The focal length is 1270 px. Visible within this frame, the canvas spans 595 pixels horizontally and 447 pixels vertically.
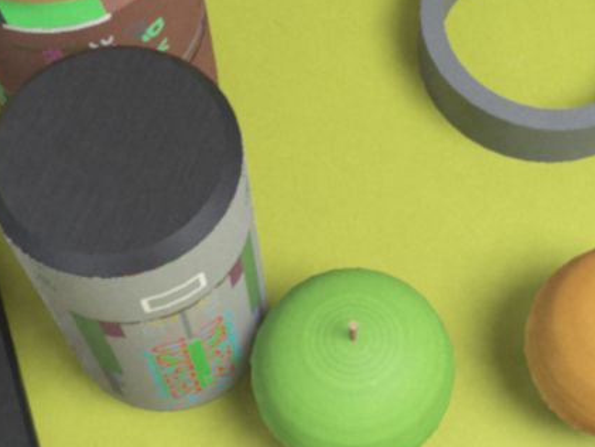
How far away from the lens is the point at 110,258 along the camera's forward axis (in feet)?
1.004

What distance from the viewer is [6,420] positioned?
0.405 meters

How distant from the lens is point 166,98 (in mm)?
324

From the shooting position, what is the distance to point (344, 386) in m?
0.359

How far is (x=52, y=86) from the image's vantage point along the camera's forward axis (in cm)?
32.6

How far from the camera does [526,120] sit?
429mm
